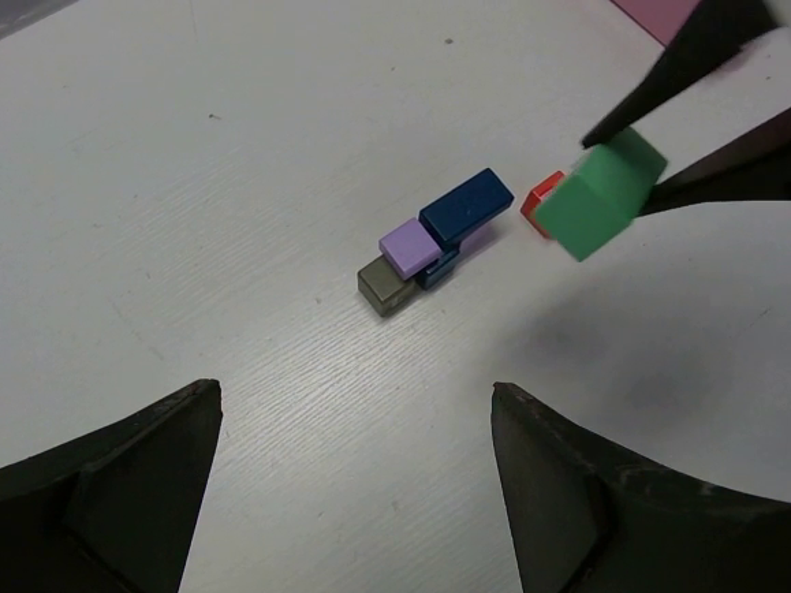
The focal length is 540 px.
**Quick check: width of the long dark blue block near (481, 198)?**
3.0 cm

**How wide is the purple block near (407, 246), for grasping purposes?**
3.2 cm

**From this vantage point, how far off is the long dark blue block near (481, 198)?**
36.1 cm

